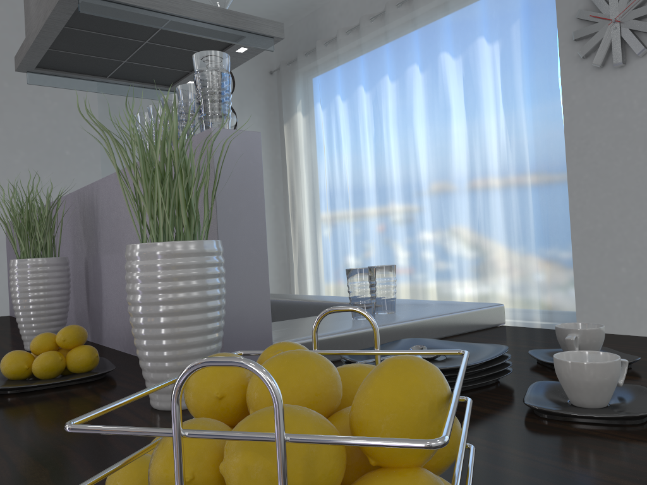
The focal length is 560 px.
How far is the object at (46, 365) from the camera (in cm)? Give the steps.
Edges: (32, 365), (66, 365)
Actual size ≈ 6.3 cm
Size in the image = 66 - 32 = 34 px
Distance = focal length · actual size / size in the image = 560 · 6.3 / 34 = 103.8 cm
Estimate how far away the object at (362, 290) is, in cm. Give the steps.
Edges: (357, 267), (362, 319)
Actual size ≈ 12.2 cm
Size in the image = √((362 - 357)² + (319 - 267)²) = 52 px
Distance = focal length · actual size / size in the image = 560 · 12.2 / 52 = 131.4 cm
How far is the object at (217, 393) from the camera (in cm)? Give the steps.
Edges: (184, 397), (245, 397)
Actual size ≈ 4.2 cm
Size in the image = 245 - 184 = 61 px
Distance = focal length · actual size / size in the image = 560 · 4.2 / 61 = 38.6 cm
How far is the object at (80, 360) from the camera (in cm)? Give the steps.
Edges: (65, 358), (99, 358)
Actual size ≈ 6.4 cm
Size in the image = 99 - 65 = 34 px
Distance = focal length · actual size / size in the image = 560 · 6.4 / 34 = 105.4 cm
